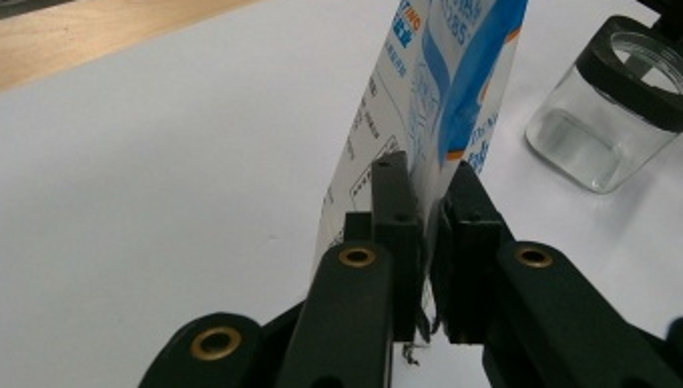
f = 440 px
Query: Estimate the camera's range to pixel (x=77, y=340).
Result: 18.2 centimetres
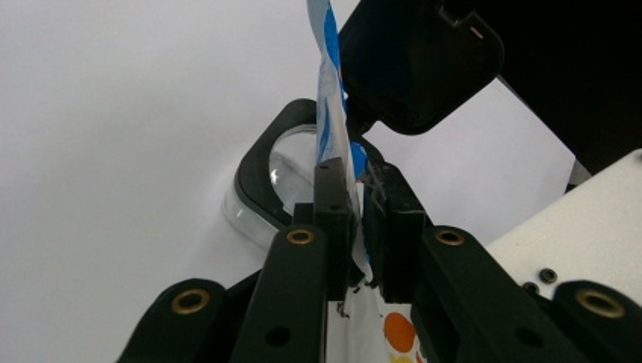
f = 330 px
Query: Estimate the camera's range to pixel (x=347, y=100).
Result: 19.7 centimetres
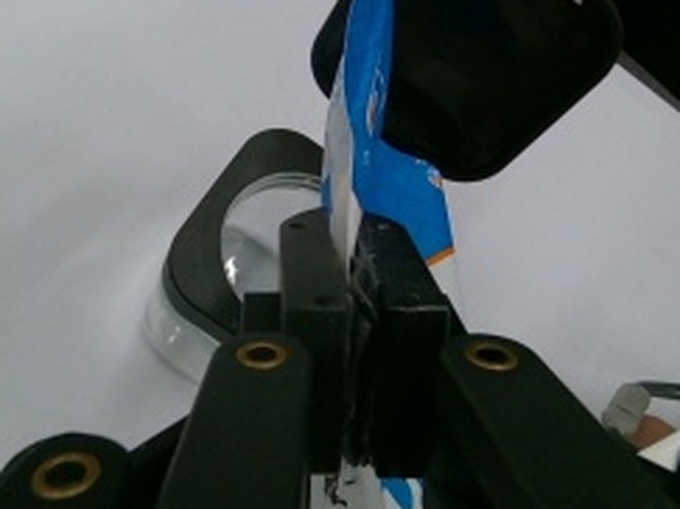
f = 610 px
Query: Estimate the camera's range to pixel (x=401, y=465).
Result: 8.7 centimetres
